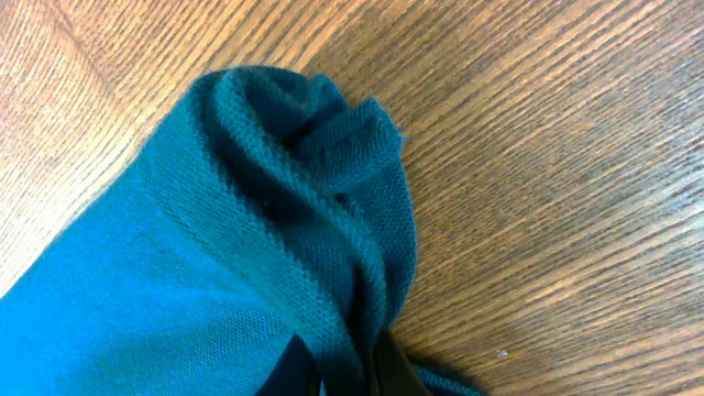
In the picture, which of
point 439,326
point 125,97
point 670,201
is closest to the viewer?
point 670,201

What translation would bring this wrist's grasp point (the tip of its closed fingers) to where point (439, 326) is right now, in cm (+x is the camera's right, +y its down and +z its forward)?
(2.6, 0.2, 0.6)

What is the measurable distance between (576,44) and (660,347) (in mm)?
73

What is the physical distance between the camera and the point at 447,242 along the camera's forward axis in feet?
0.313

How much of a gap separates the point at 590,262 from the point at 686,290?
20 millimetres

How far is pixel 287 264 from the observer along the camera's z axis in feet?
0.242

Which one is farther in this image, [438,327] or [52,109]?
[52,109]

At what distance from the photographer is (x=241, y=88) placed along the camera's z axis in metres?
0.077

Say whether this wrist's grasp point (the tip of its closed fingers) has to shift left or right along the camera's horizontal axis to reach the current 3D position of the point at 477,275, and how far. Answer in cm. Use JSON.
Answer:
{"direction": "right", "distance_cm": 3.4}

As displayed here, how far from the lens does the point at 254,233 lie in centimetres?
7.5

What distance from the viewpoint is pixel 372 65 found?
93mm

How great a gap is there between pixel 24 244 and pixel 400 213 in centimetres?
16.8

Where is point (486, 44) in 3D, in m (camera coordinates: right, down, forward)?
(0.033, -0.036, 0.084)

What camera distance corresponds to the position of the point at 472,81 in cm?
8.6

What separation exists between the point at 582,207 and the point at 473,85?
0.127 feet

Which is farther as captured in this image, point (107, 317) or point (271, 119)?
point (107, 317)

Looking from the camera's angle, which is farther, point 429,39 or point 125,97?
point 125,97

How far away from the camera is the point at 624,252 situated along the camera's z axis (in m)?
0.083

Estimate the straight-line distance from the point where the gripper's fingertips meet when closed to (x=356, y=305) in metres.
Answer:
0.018

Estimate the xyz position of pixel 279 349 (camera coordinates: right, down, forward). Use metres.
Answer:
(-0.021, 0.047, 0.109)

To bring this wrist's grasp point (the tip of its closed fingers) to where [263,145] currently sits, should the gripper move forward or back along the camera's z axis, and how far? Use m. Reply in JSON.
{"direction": "back", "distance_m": 0.019}

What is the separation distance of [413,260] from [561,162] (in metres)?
0.042

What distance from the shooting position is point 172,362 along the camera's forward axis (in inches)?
5.09

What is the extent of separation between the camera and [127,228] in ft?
0.378

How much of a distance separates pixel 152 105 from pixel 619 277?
14.3 cm

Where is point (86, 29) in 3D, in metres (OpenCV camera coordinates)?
(-0.090, -0.057, 0.121)

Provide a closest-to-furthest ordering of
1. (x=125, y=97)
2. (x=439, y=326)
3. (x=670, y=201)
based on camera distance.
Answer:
1. (x=670, y=201)
2. (x=439, y=326)
3. (x=125, y=97)
